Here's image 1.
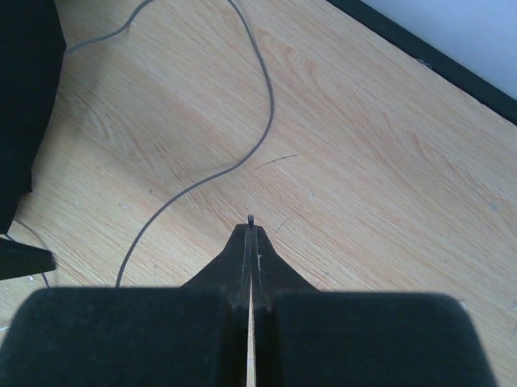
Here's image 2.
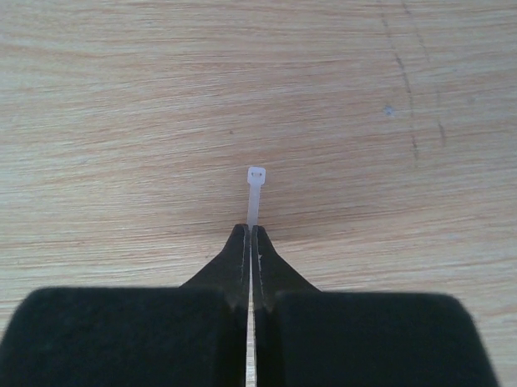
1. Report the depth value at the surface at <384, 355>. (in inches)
1.2 inches
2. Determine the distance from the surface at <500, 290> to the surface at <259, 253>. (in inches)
5.1 inches
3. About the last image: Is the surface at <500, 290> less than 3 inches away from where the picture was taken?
No
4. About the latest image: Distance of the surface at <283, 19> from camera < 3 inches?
No
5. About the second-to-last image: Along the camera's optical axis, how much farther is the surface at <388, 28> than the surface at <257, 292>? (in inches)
10.3 inches
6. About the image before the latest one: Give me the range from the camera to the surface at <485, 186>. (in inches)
12.0 inches
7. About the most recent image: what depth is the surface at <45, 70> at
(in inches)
5.7 inches
